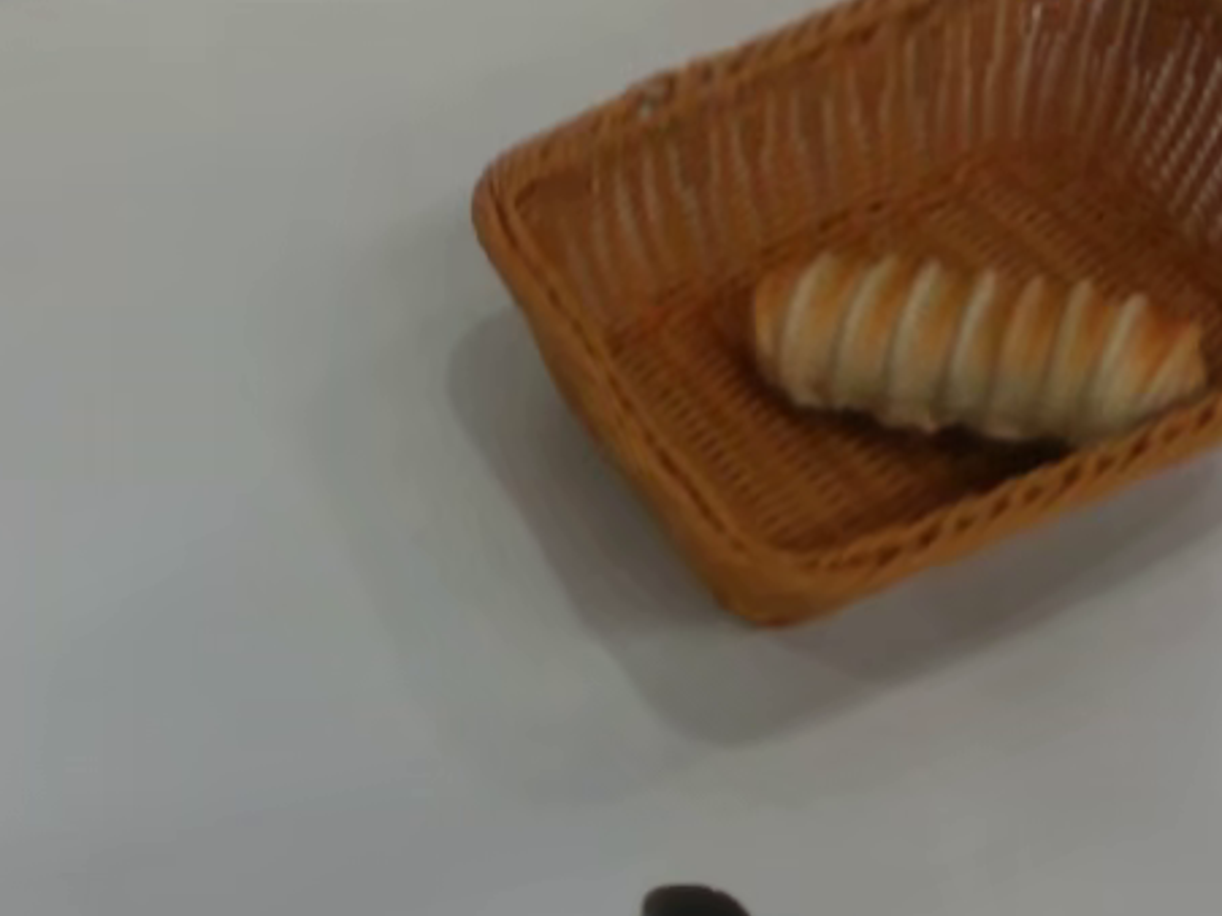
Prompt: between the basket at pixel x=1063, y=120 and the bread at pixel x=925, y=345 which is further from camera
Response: The basket

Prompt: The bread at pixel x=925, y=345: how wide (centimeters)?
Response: 5.2 cm

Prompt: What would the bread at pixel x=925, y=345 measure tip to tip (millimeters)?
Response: 142 mm

